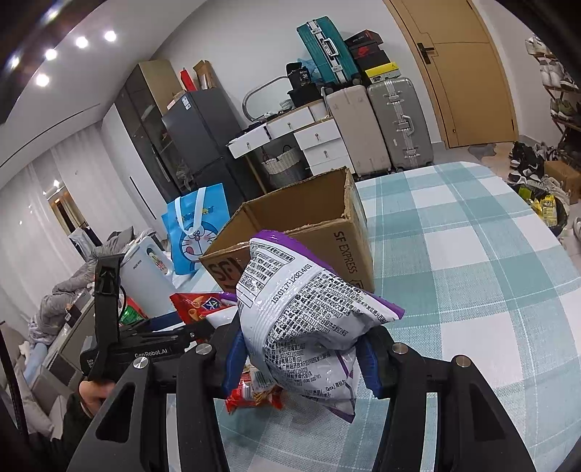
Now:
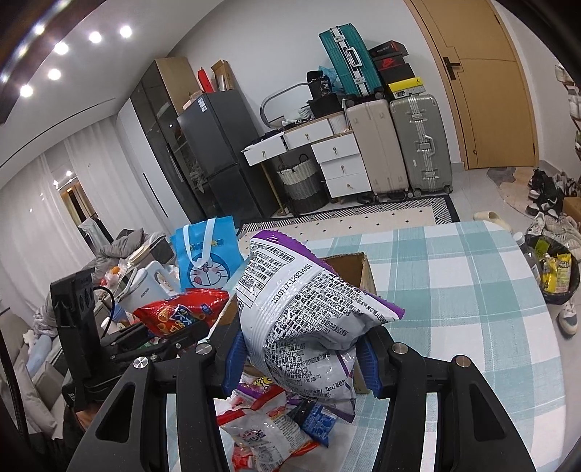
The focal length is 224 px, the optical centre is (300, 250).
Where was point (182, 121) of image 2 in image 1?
[167, 121]
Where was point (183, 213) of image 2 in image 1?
hidden
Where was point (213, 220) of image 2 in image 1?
[204, 189]
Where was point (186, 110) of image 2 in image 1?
[170, 110]
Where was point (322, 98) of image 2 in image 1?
[302, 87]
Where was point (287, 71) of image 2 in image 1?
[267, 66]
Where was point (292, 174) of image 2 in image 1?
[277, 163]
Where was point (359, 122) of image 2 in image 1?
[339, 108]
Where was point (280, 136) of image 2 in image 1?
[263, 127]
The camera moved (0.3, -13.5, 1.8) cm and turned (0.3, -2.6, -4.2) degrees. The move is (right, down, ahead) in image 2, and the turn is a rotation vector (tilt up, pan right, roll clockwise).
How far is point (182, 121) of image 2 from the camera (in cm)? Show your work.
Match in image 1: (167, 121)
Lens distortion: too large to triangulate
Depth ≈ 239.0 cm
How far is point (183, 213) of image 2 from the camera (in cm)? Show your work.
Match in image 1: hidden, so can't triangulate
Depth ≈ 352.2 cm
